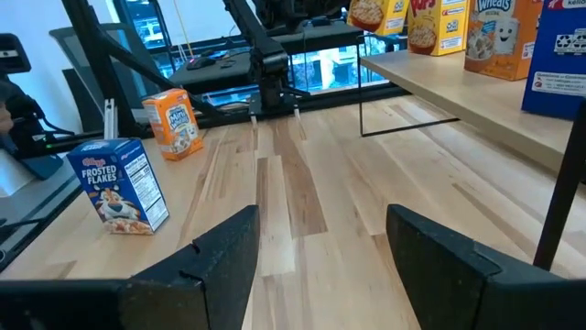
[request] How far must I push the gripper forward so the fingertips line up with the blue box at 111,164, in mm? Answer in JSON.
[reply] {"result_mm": 226}
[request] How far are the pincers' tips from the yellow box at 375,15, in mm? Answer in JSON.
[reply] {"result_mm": 383}
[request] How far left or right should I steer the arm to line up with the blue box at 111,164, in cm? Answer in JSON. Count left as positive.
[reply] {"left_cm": 23.0}
